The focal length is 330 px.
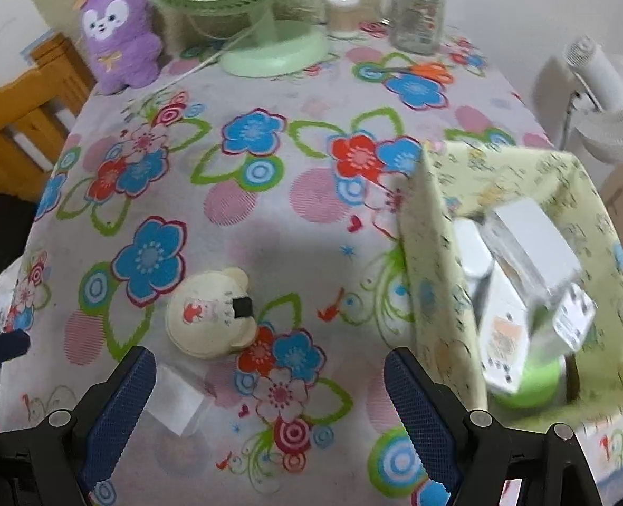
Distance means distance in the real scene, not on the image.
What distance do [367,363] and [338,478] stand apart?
90mm

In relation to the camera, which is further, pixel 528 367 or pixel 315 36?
pixel 315 36

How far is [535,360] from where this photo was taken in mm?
193

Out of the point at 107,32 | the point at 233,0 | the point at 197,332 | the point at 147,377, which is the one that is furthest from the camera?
the point at 107,32

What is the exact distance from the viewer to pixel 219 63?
428mm

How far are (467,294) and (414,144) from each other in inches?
8.88

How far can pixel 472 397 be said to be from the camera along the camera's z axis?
0.128 metres

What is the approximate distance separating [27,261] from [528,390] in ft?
1.753

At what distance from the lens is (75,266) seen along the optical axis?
0.284 meters

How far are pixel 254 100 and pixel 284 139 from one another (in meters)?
0.091

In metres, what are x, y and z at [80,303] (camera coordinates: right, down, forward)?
(-0.230, 0.051, 0.264)

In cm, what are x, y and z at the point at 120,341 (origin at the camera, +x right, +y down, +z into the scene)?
(-16.8, 7.9, 24.6)

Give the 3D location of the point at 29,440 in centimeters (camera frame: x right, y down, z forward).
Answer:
(-6.6, 4.6, 4.6)

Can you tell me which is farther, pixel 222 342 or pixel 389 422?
pixel 222 342

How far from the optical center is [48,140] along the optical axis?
53.0cm

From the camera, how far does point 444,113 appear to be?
34.8cm

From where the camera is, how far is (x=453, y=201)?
0.780 ft

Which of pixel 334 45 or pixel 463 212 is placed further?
pixel 334 45

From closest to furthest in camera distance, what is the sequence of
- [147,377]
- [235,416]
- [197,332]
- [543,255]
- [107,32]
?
[147,377] < [543,255] < [235,416] < [197,332] < [107,32]

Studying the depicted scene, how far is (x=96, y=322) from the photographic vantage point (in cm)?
25.5

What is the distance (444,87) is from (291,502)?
486 mm

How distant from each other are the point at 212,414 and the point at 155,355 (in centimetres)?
7.0

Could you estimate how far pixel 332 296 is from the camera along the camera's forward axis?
256 millimetres
